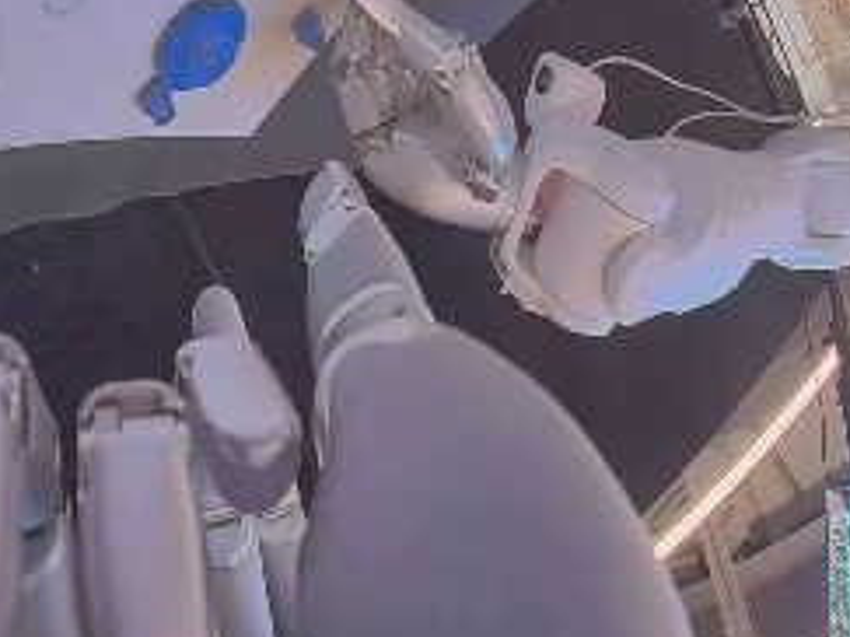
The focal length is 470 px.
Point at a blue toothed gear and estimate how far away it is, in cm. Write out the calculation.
Position in the image: (201, 43)
Opposite edges: (162, 82), (239, 5)
Size in the image = √((239 − 162)² + (82 − 5)²) = 109 px
True size ≈ 5.9 cm
Distance from the camera = focal length × true size / size in the image = 470 × 5.9 / 109 = 25.4 cm
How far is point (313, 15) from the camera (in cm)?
31.1
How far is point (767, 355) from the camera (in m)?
1.11
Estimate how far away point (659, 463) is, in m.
1.15
